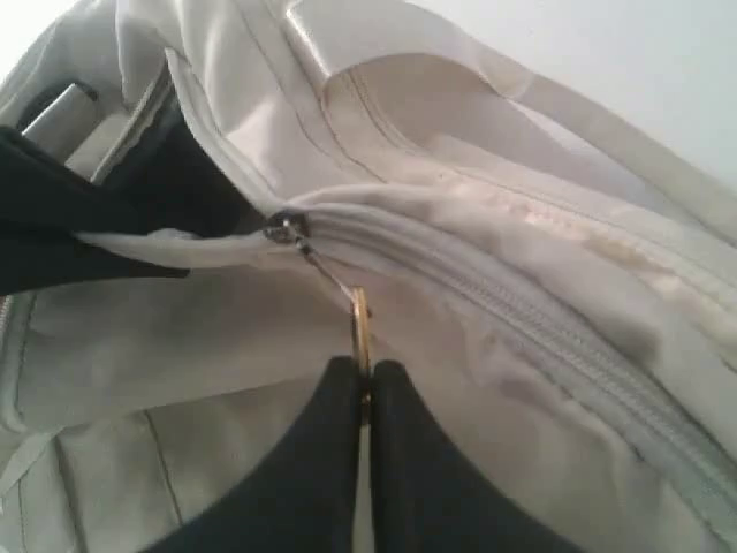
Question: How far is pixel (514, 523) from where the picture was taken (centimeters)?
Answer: 6.5 centimeters.

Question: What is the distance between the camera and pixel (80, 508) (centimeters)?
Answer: 30.8 centimeters.

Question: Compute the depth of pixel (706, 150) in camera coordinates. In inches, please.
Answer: 11.2 inches.

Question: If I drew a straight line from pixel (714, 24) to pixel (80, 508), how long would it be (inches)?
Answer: 16.8 inches.

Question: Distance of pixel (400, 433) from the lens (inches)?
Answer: 3.4 inches.

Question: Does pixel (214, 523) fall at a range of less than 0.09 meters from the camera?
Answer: Yes.

